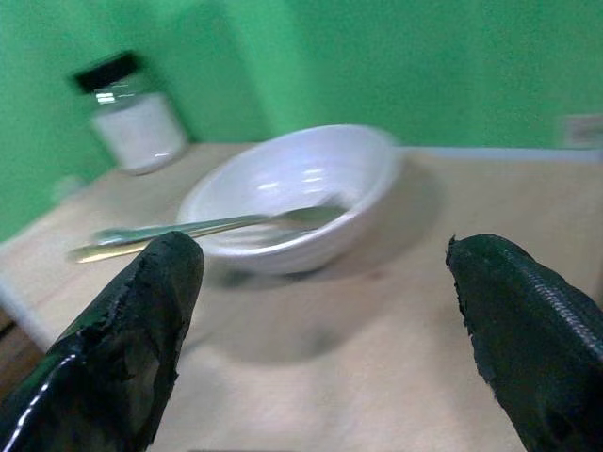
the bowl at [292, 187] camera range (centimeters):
31.3
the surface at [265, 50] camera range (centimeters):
38.3
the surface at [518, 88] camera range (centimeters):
26.1
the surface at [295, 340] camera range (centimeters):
22.0
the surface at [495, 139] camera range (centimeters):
29.6
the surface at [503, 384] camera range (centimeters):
7.7
